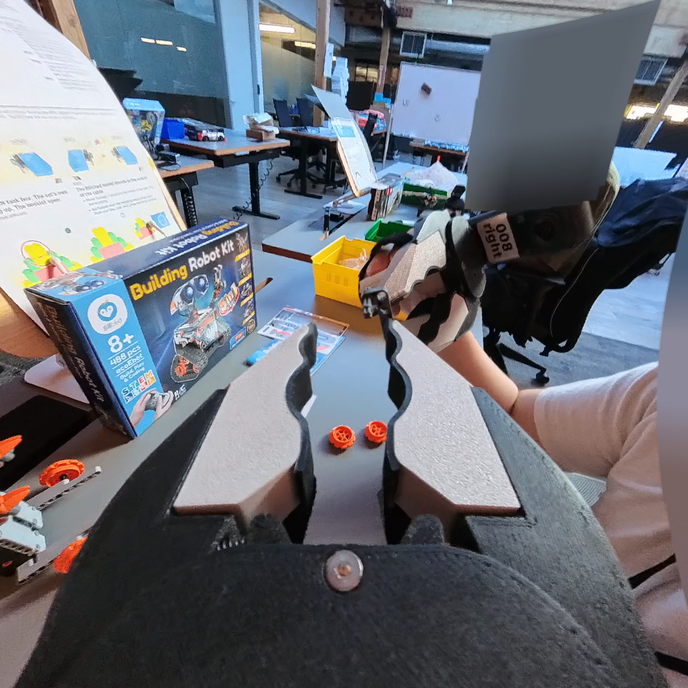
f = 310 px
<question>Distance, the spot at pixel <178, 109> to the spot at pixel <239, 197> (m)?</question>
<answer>About 2.059 m</answer>
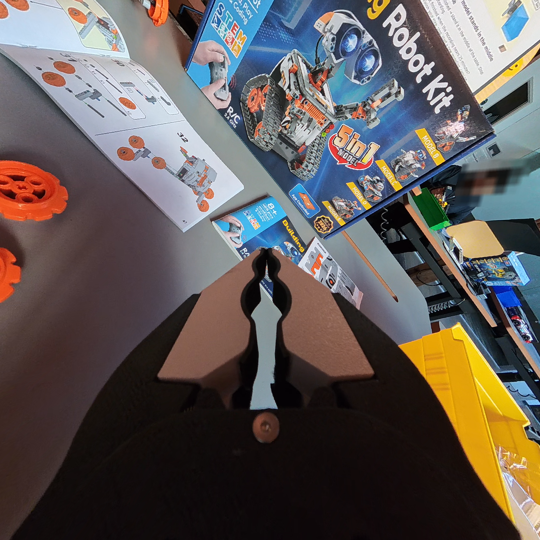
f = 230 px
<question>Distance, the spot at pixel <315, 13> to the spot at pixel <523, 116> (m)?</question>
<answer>About 4.723 m</answer>
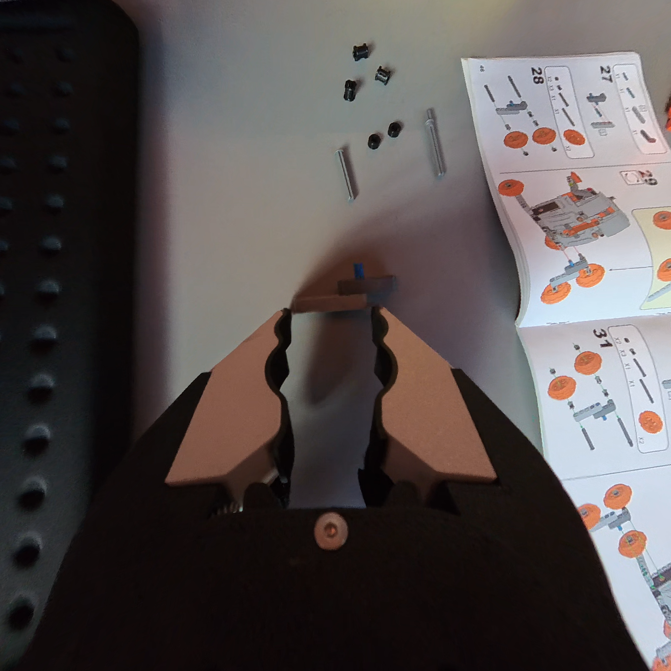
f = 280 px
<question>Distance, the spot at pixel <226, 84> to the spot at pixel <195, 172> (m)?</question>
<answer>About 0.063 m</answer>
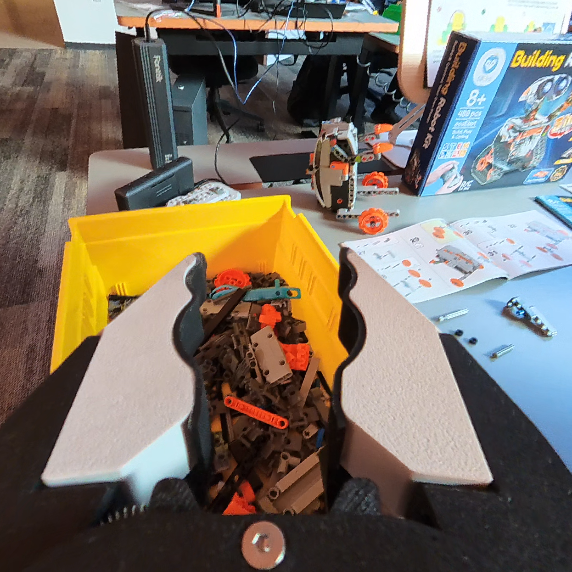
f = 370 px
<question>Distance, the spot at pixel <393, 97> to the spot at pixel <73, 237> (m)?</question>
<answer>About 2.811 m</answer>
